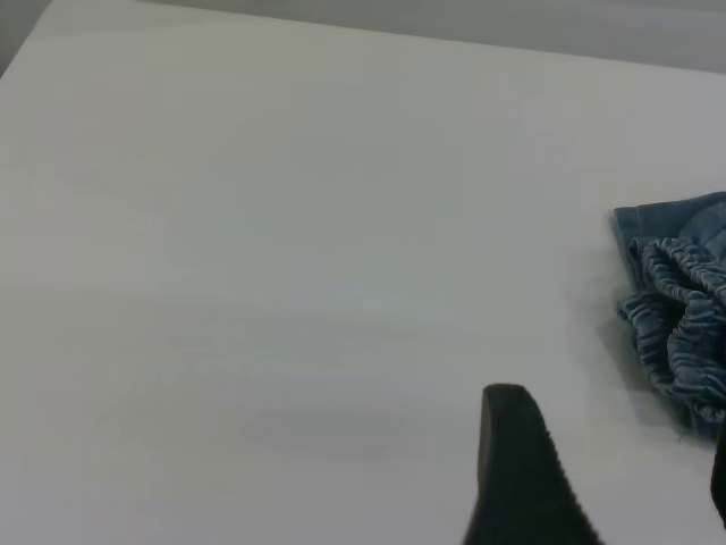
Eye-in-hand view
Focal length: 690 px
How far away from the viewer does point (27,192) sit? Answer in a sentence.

Measured from the camera, point (27,192) is 55.3 centimeters away.

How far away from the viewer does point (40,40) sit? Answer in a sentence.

Measured from the camera, point (40,40) is 66.5 centimeters away.

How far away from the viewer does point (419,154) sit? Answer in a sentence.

Measured from the camera, point (419,154) is 61.7 centimeters away.

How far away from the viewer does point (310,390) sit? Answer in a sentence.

Measured from the camera, point (310,390) is 47.1 centimeters away.

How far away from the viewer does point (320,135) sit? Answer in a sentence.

Measured from the camera, point (320,135) is 62.0 centimeters away.

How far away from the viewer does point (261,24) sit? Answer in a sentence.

Measured from the camera, point (261,24) is 71.0 centimeters away.

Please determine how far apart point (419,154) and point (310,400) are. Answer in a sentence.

In the real scene, point (419,154) and point (310,400) are separated by 25.8 centimeters, point to point.

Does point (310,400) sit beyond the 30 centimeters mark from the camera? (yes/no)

Yes.

